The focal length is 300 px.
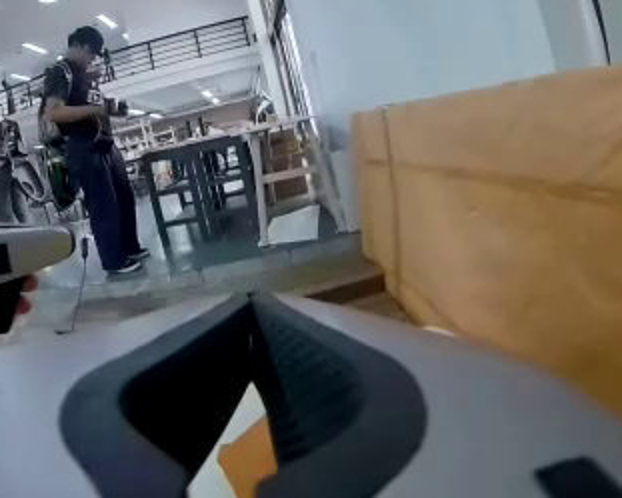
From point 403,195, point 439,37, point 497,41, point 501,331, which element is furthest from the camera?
point 403,195

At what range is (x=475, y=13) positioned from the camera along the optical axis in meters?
0.610

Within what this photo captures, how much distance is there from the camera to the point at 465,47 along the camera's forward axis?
2.330 feet

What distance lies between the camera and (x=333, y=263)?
1.829 meters

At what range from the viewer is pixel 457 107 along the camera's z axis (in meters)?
0.798

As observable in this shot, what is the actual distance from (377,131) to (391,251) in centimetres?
58.7

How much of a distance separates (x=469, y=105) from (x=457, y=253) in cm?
49.7

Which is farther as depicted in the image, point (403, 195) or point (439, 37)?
point (403, 195)

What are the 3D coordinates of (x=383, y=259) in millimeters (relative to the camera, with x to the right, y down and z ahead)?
(377, 59, 1657)

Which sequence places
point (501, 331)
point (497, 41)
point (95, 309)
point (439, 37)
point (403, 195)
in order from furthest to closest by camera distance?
point (95, 309)
point (403, 195)
point (501, 331)
point (439, 37)
point (497, 41)

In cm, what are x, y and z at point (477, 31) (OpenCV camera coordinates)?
(47.8, -53.2, 64.0)

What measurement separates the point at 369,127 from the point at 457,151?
2.036ft

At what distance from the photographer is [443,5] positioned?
0.692 m

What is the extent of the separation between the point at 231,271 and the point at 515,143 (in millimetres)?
1570

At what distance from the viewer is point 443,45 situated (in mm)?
788

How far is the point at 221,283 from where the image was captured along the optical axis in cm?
182.1

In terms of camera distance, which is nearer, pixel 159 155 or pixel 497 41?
pixel 497 41

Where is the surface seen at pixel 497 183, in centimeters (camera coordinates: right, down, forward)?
(50.1, -14.6, 76.7)

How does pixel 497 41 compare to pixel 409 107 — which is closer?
pixel 497 41

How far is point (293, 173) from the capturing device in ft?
5.895

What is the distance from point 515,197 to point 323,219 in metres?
1.612

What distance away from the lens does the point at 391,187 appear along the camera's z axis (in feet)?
4.491

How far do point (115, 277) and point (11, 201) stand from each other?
1724 mm
